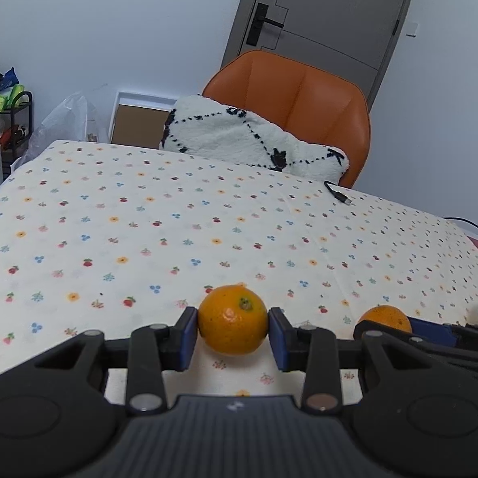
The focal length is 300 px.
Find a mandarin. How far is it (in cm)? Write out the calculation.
Position in the image: (232, 321)
Edges: (232, 284), (232, 355)
Span in the image = 355 - 284 = 71 px
Real span ≈ 3.6 cm
Distance from the camera = focal length × real span / span in the image = 300 × 3.6 / 71 = 15.2 cm
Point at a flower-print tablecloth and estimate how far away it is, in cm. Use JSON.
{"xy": [117, 215], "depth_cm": 24.8}
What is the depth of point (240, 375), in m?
0.166
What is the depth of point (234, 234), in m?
0.273
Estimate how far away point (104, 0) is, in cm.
101.6
